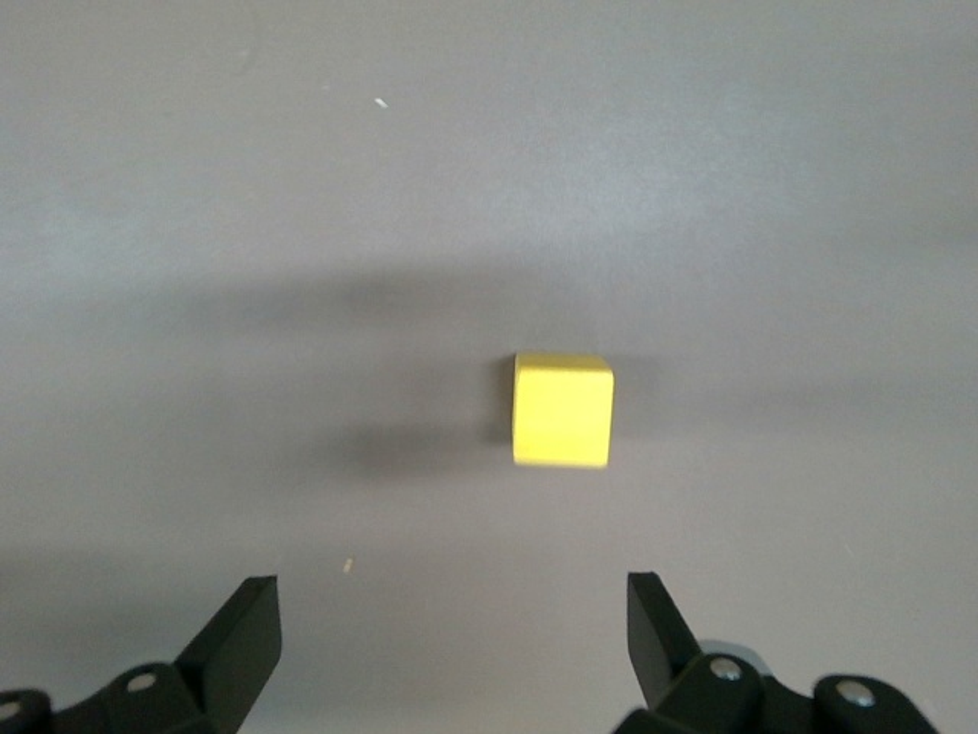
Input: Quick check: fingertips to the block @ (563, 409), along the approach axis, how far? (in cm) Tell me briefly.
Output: Still 13.7 centimeters.
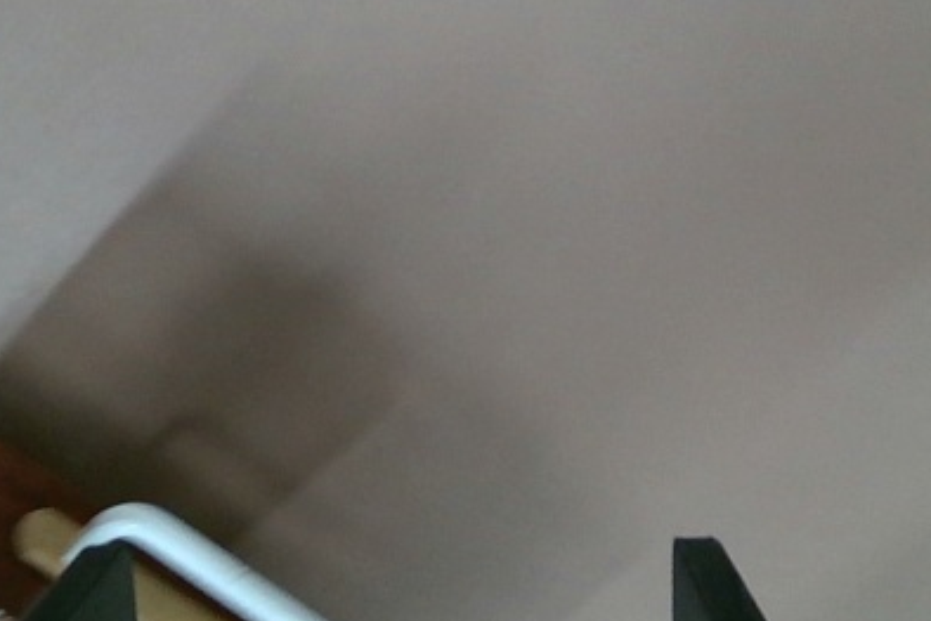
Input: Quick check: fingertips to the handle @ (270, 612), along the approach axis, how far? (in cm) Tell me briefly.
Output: Still 18.6 centimeters.
